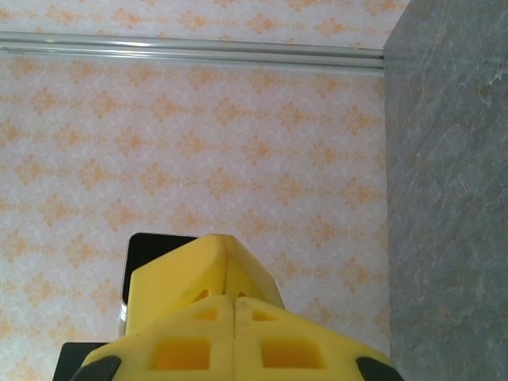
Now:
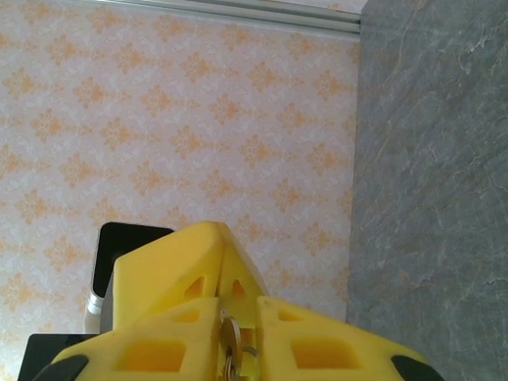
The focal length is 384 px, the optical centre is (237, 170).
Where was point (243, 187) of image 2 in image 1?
[277, 225]
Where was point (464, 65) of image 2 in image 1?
[484, 97]
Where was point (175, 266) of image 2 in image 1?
moved
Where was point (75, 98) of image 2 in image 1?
[116, 147]
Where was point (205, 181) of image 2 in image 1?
[239, 221]
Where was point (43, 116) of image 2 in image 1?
[87, 165]
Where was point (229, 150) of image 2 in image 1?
[262, 189]
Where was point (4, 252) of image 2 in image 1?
[53, 295]
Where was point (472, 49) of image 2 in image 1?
[490, 82]
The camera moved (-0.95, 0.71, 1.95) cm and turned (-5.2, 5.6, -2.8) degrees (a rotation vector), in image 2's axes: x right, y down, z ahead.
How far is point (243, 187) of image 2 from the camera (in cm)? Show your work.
In image 1: (277, 225)
Lens distortion: small
Corrected for the turn = (277, 225) rotated by (5.2, -5.6, 2.8) degrees = (237, 191)
Disparity in x = 237 - 243 = -6 px, too small to triangulate
Estimated depth ≈ 67.9 cm
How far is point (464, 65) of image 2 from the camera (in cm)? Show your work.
In image 1: (484, 97)
Lens distortion: small
Corrected for the turn = (484, 97) rotated by (5.2, -5.6, 2.8) degrees = (442, 76)
Disparity in x = 442 - 464 = -22 px
Pixels from centre = 442 - 237 = 205 px
Depth = (focal length × move right - pixels from centre × move ahead) / disparity = (384 × (-0.95) - 205 × 1.95) / (-22) = (-364.8 - 399.75) / (-22) = -764.55 / (-22) = 34.8 cm
